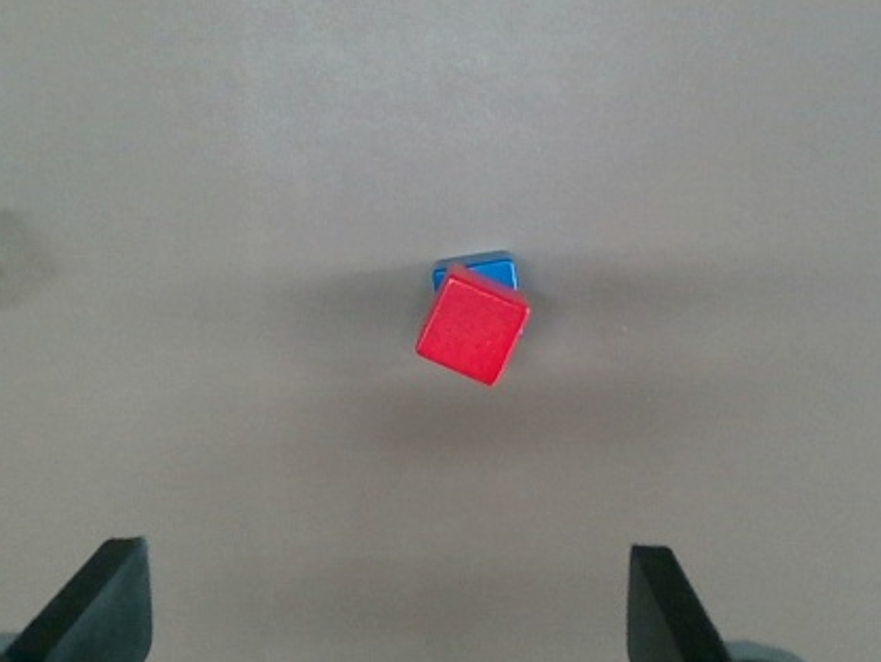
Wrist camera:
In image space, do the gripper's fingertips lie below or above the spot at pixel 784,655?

Above

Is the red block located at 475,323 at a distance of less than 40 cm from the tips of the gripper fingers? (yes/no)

Yes

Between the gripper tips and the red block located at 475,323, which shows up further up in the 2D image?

The red block located at 475,323

